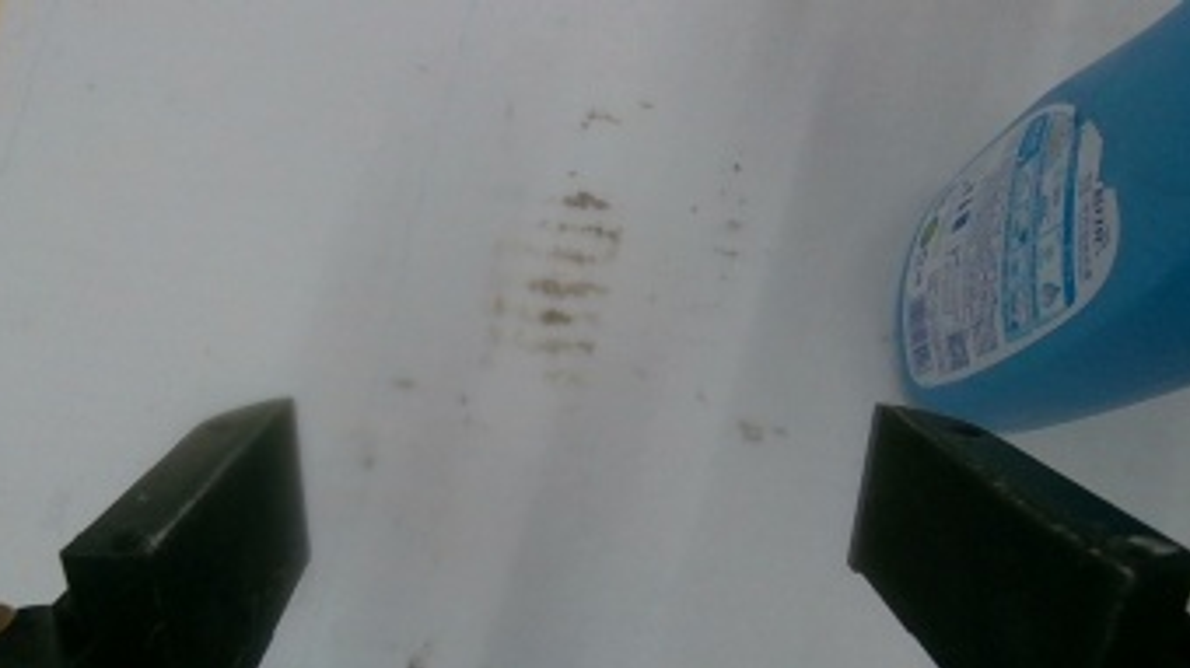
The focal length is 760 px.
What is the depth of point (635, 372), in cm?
27.3
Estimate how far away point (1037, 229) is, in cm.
18.3
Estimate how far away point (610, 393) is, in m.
0.27
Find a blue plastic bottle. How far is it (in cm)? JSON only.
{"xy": [1072, 281], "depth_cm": 16.8}
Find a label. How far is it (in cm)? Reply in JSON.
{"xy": [1016, 236], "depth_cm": 19.1}
